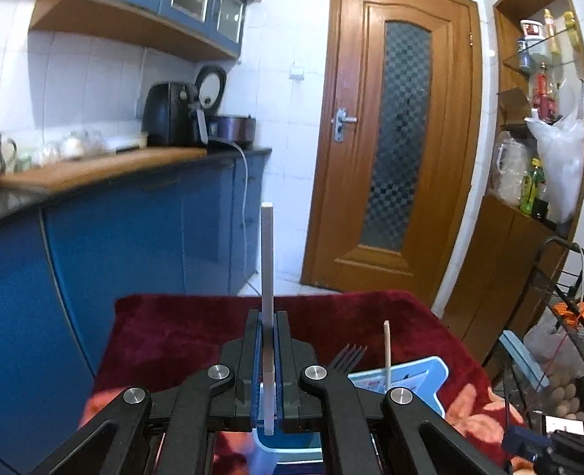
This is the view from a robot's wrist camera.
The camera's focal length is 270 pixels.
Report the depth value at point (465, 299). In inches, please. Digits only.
45

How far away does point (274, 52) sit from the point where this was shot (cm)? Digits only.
126

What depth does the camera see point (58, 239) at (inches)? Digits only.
15

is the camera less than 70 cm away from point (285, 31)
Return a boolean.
false

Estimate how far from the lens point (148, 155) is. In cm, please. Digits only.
68

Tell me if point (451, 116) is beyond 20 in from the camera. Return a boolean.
true

